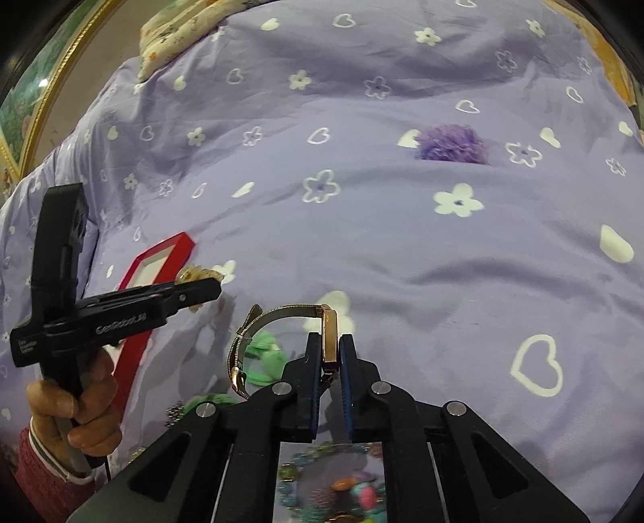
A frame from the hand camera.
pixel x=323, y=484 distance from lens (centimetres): 10
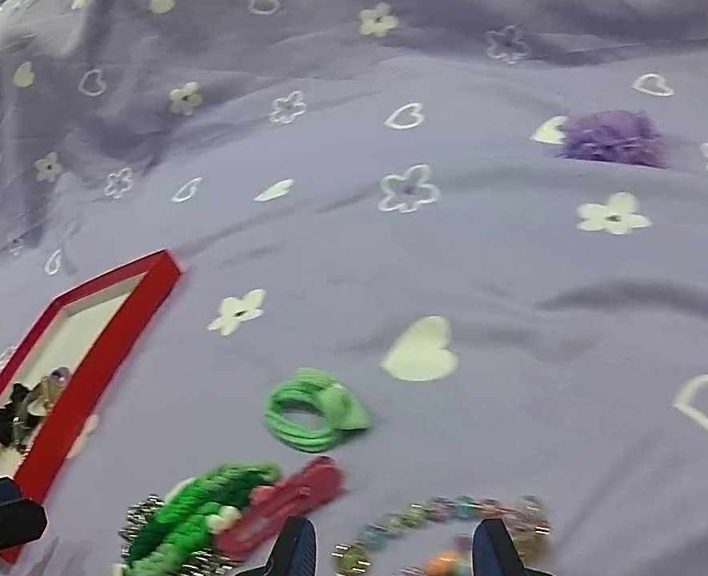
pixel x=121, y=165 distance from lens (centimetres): 60
